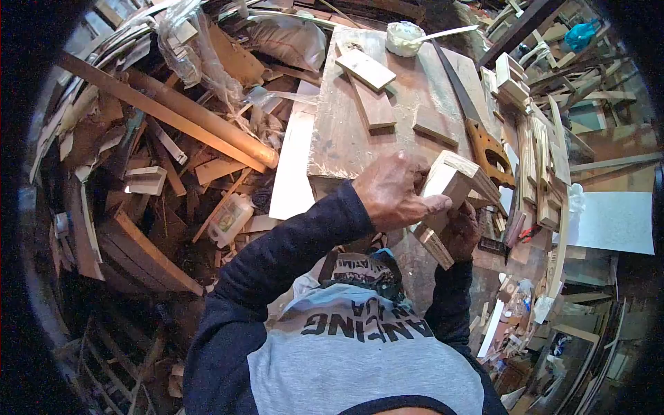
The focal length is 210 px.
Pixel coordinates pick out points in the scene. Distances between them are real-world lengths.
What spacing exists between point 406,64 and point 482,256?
1.644 feet

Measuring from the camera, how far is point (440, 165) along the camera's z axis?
0.786 feet

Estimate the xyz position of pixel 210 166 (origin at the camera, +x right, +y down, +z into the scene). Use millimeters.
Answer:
(-778, -281, 1045)

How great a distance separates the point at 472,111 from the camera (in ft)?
1.22

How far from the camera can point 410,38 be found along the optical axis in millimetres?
358

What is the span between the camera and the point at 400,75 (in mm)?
374

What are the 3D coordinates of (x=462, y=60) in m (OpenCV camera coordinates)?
(0.330, -0.430, 0.406)

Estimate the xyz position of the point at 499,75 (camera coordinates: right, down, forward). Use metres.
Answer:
(0.481, -0.429, 0.415)

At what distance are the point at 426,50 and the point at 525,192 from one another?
47.4 cm

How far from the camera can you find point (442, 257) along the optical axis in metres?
0.24

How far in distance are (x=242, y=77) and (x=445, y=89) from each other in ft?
3.14

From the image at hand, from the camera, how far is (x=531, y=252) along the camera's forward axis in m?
0.47

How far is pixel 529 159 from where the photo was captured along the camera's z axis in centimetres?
43.5

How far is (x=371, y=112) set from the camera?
0.34 meters

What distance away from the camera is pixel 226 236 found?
1136 mm
